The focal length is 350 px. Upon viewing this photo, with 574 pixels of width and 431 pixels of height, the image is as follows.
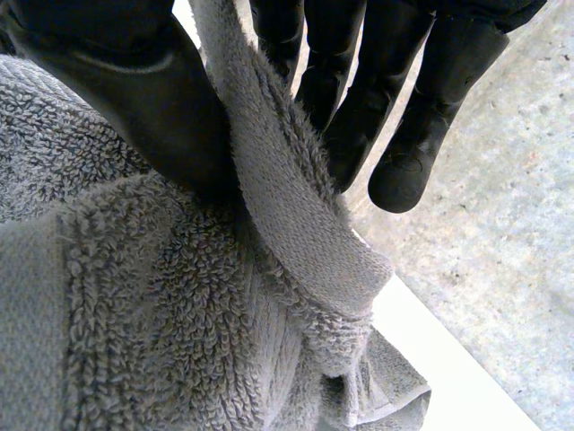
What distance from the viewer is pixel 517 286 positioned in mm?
554

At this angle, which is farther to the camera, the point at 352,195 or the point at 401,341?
the point at 352,195

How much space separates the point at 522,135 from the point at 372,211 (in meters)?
0.268

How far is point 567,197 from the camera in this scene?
20.66 inches

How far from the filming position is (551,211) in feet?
1.752

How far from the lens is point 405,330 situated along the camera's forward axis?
20.51 inches

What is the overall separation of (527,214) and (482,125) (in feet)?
0.524

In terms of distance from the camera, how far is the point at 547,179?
537 millimetres

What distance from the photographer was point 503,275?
564 millimetres

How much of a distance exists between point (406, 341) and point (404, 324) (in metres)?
0.032

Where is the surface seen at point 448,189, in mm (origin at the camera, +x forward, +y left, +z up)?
(606, -284, 41)

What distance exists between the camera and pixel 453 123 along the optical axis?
60.3 centimetres

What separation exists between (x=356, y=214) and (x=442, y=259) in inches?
6.83

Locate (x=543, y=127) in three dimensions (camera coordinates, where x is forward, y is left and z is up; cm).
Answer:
(54.0, -40.2, 13.1)

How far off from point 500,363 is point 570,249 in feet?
0.682

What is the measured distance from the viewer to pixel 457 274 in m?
0.596

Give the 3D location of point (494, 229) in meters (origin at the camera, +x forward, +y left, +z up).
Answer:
(0.571, -0.343, -0.027)

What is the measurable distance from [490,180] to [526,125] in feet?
0.325

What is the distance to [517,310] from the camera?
1.813 ft
